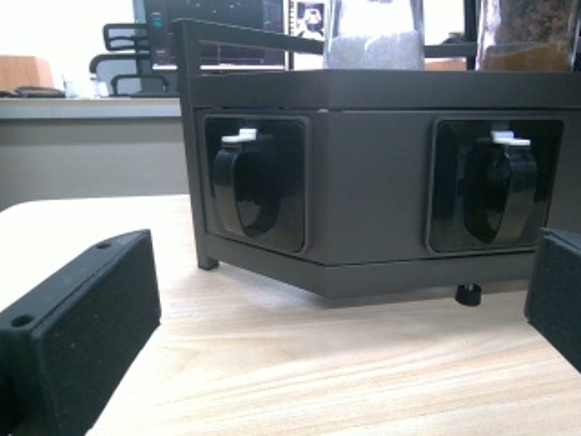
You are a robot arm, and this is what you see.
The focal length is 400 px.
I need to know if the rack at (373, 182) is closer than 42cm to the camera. Yes.
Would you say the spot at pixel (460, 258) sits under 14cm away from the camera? No.
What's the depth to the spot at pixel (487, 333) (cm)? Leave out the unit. 18
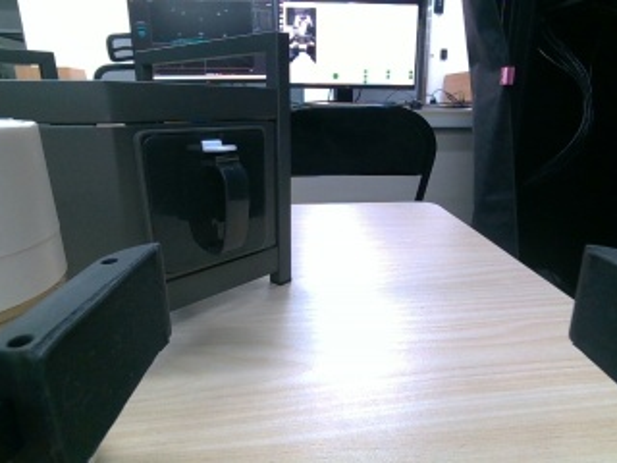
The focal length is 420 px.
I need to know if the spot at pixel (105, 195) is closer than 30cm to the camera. Yes.
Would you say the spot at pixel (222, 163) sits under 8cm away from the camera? No.
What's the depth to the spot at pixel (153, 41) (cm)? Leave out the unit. 183
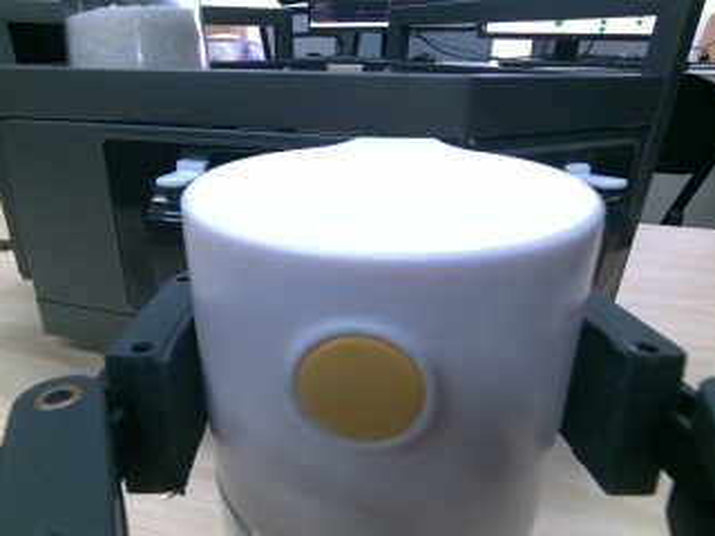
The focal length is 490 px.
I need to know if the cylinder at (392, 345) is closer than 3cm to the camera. No.
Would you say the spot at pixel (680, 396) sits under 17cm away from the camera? Yes.
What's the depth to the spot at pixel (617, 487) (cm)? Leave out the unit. 8
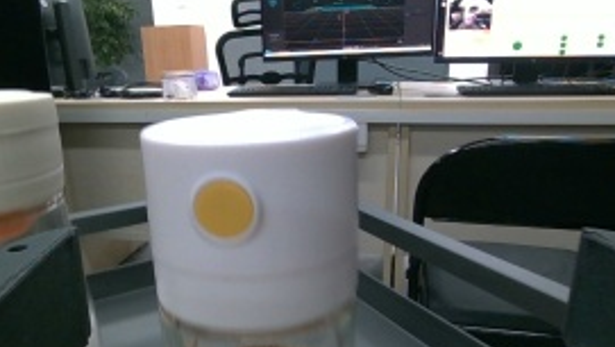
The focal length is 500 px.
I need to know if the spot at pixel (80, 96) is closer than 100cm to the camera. No.
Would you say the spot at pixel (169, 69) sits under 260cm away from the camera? No.
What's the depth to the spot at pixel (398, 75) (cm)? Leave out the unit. 191
